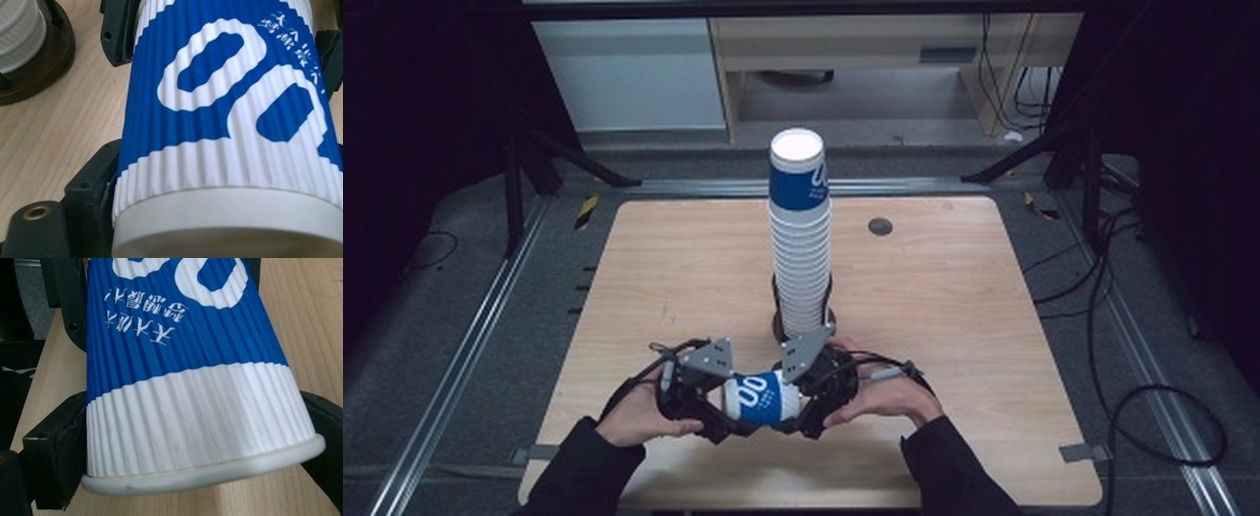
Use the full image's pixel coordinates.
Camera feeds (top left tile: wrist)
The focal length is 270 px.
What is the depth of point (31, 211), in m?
0.064
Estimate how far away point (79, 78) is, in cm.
20.2
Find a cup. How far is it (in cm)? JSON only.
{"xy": [226, 146], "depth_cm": 5.3}
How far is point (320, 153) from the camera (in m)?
0.059
